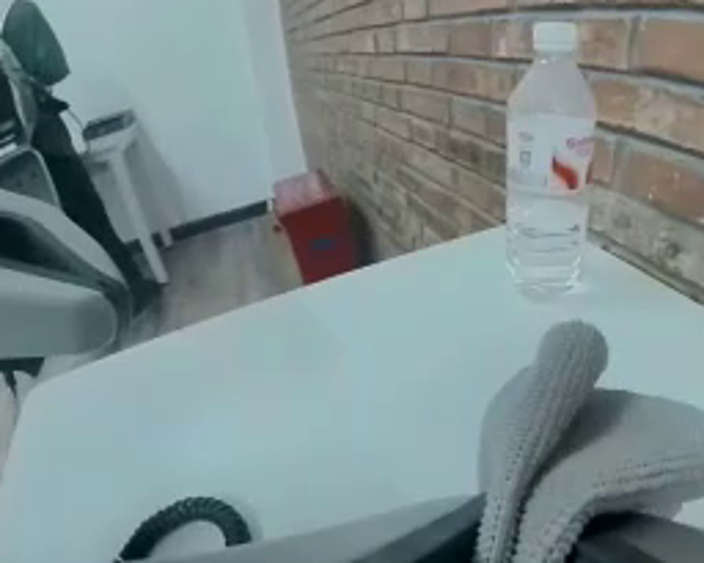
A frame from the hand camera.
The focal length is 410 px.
Q1. Pick the nearer of the point at (375, 15) and the point at (532, 212).
a) the point at (532, 212)
b) the point at (375, 15)
A1. a) the point at (532, 212)

Q2. How distant is the point at (430, 377) from the point at (328, 212)?
a) 1081 mm
b) 1827 mm
c) 5215 mm
d) 3086 mm
A2. a) 1081 mm

Q3. dist the point at (284, 83) to the point at (375, 15)?
a) 2993 mm
b) 1705 mm
A3. b) 1705 mm

Q4. What depth would a depth sensor at the camera report for the point at (408, 454)?
a) 115 mm
b) 249 mm
A4. b) 249 mm

Q5. Depth ordering question: the point at (488, 259) in front of the point at (284, 83) relative to the camera?
a) No
b) Yes
A5. b) Yes

